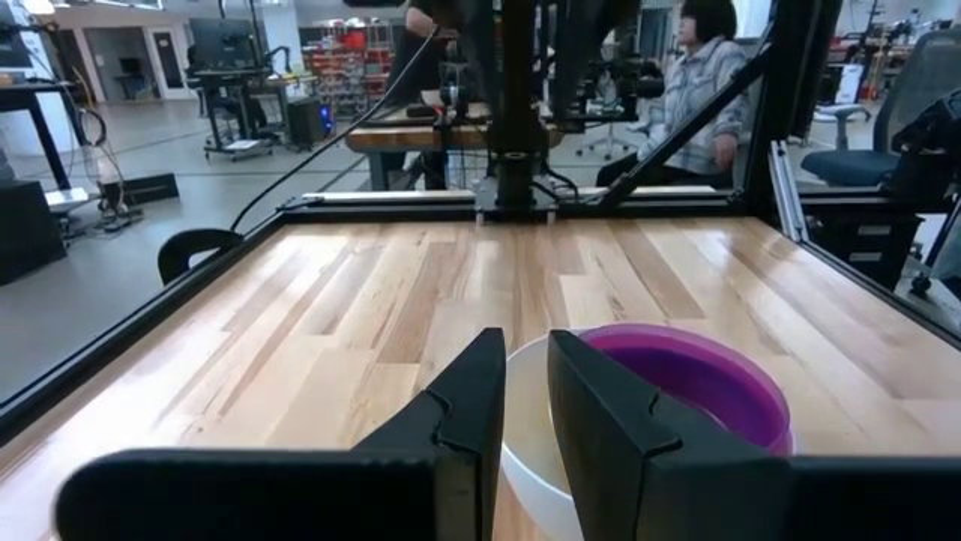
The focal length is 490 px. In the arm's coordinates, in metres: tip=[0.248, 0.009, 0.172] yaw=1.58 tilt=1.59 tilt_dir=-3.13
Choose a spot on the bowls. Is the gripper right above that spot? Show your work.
Bowls: pixel (706, 394)
Spot straight below the gripper: below the picture
Error right in the picture ≈ 0.118 m
Error up in the picture ≈ 0.151 m
Picture right, in the arm's axes = (cos(yaw), sin(yaw)) = (cos(1.58), sin(1.58)) = (-0.009, 1.000)
Picture up, in the arm's axes = (-sin(yaw), cos(yaw)) = (-1.000, -0.009)
Move = error right × picture right + error up × picture up = 0.118 × (-0.009, 1.000) + 0.151 × (-1.000, -0.009) = (-0.152, 0.117) m
Target = tip + move = (0.248, 0.009) + (-0.152, 0.117) = (0.096, 0.126) m
Length of the move = √((-0.152)² + 0.117²) = 0.192 m
Lined up (within 0.02 m)? 0.192 ≥ 0.02, so no
